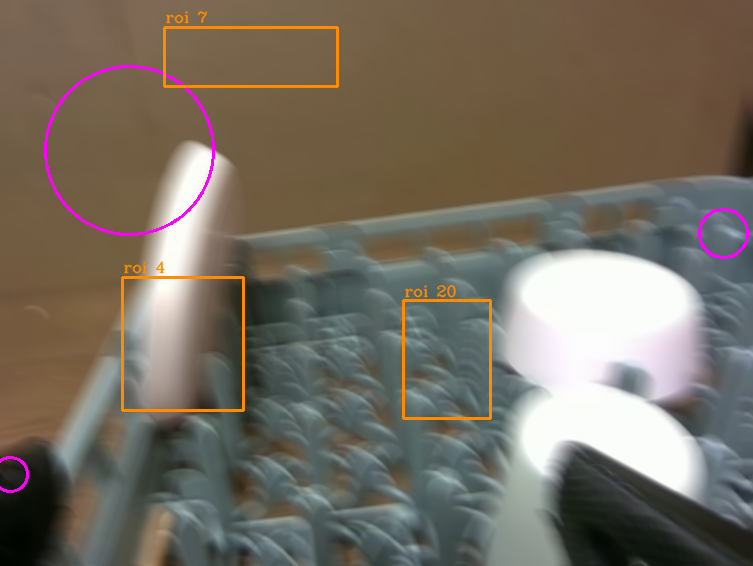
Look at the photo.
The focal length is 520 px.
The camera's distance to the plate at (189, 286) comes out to 26.2cm.
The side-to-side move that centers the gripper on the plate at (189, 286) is 6.0cm to the left.
